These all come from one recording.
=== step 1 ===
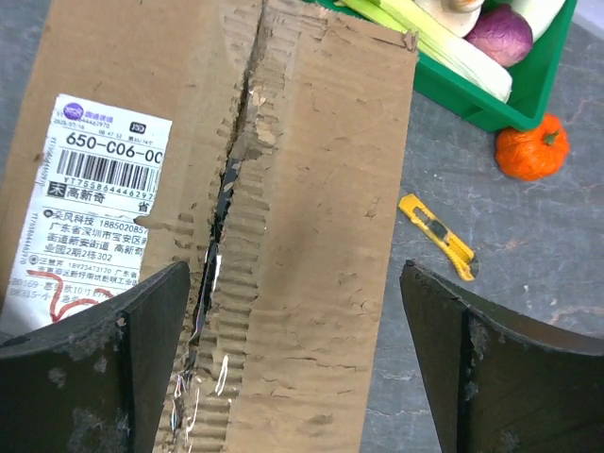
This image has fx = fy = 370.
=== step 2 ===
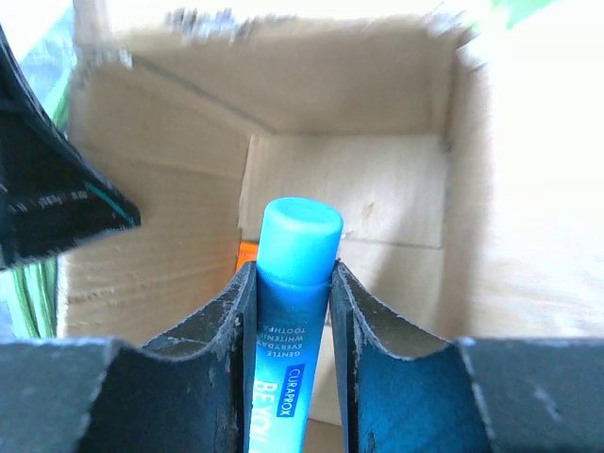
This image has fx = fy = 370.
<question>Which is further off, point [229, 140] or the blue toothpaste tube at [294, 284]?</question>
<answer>point [229, 140]</answer>
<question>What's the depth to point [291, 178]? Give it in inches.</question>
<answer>13 inches</answer>
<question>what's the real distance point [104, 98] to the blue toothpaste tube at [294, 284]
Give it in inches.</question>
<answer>6 inches</answer>
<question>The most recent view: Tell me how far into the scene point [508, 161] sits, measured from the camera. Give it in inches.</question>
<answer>6 inches</answer>
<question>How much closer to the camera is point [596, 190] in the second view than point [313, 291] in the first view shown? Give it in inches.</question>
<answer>2 inches</answer>
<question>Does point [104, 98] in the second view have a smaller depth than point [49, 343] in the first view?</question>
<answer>no</answer>
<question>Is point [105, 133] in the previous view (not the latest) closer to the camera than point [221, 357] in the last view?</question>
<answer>no</answer>
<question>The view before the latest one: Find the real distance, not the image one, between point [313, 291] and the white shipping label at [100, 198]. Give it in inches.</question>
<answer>4 inches</answer>
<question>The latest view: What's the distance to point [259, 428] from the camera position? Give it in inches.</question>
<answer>6 inches</answer>
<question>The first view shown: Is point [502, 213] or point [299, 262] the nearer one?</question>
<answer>point [299, 262]</answer>
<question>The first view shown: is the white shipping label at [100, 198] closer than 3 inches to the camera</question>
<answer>no</answer>
